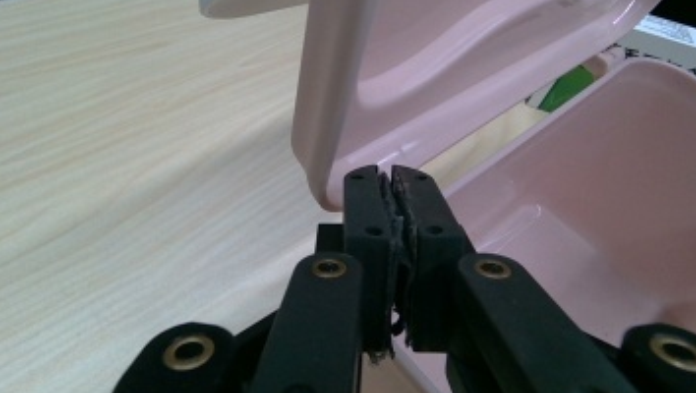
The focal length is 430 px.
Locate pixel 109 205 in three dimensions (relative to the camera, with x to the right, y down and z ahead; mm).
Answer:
(-145, 5, 258)

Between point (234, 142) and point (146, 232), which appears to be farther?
point (234, 142)

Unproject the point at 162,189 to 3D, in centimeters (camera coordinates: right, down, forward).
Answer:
(-11.8, -0.4, 27.0)

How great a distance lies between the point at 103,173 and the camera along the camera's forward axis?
0.270m

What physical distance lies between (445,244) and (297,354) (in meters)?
0.036

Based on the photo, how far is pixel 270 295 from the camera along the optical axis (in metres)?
0.243

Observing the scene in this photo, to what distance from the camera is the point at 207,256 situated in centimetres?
24.9

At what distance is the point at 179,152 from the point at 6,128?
0.112 meters

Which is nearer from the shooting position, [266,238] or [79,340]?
[79,340]

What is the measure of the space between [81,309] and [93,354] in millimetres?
26

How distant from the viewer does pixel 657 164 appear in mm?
238

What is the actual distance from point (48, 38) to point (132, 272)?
0.229m

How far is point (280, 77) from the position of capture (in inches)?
13.85

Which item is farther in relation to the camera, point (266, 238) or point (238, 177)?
point (238, 177)

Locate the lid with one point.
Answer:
[443,46]

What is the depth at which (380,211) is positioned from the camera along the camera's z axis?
3.50 inches

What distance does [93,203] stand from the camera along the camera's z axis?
0.256 m

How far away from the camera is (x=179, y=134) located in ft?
0.981
